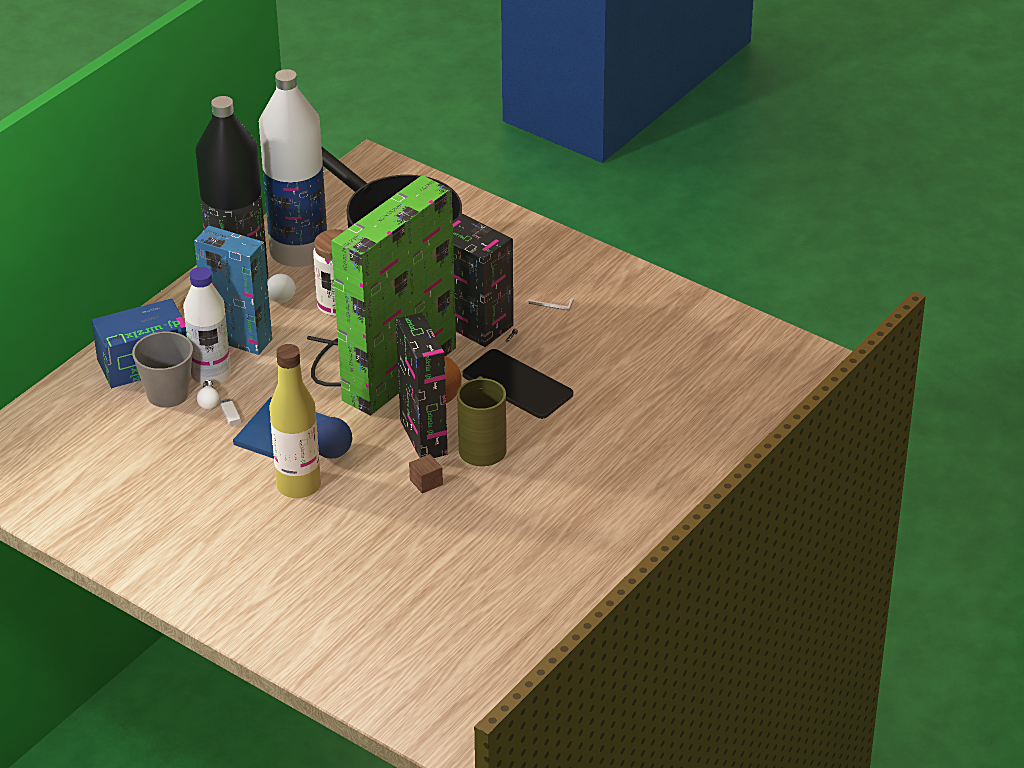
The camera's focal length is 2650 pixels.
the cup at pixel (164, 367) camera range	372 centimeters
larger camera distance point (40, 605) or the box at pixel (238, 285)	point (40, 605)
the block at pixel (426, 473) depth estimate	354 centimeters
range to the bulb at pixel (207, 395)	367 centimeters
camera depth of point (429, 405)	354 centimeters
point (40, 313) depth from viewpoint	398 centimeters
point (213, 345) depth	369 centimeters
